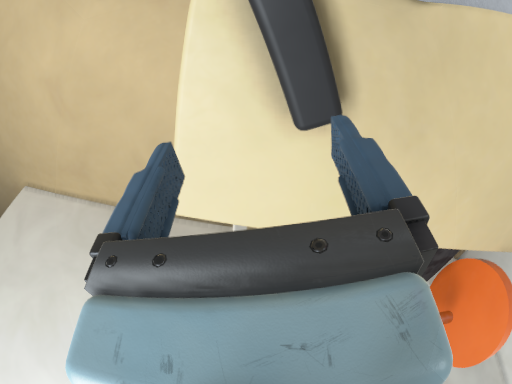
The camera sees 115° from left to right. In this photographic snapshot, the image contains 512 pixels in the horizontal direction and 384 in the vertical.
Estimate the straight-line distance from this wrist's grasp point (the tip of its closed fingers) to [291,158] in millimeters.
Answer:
221

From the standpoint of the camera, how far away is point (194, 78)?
0.940 ft

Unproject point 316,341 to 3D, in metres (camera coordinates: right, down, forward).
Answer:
(0.012, 0.029, 0.043)

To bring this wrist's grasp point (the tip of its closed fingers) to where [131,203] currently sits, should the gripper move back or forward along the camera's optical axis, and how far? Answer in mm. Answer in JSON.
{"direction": "back", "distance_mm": 47}

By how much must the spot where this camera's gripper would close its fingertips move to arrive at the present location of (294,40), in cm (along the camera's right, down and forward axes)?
(3.9, -12.0, 6.4)

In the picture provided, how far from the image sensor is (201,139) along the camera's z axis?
0.34 m

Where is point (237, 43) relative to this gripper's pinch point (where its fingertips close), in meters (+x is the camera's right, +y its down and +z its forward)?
(-0.019, -0.144, 0.109)

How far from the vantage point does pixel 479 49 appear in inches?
9.04

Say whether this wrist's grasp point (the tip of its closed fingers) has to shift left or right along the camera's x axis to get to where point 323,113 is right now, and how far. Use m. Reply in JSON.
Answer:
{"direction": "right", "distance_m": 0.077}

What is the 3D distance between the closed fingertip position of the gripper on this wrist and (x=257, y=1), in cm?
15.5

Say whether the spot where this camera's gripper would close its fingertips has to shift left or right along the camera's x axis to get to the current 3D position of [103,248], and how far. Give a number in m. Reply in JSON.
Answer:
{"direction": "left", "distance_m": 0.048}

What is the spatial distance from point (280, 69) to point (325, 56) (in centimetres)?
4.8

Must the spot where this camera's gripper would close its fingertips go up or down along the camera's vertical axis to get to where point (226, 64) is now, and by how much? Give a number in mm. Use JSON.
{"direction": "up", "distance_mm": 125}

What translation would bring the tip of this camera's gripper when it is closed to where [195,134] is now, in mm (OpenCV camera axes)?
(-81, -52, 187)

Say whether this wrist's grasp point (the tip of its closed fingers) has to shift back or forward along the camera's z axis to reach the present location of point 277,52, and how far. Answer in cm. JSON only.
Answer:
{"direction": "forward", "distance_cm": 7.4}

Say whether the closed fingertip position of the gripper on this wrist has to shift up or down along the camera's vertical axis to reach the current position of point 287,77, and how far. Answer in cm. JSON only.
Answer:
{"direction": "up", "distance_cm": 9.0}

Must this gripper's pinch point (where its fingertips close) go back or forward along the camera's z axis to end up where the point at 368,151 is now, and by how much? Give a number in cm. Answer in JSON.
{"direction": "back", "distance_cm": 4.7}

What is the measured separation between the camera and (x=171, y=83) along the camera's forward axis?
962 mm

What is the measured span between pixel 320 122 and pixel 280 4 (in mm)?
136
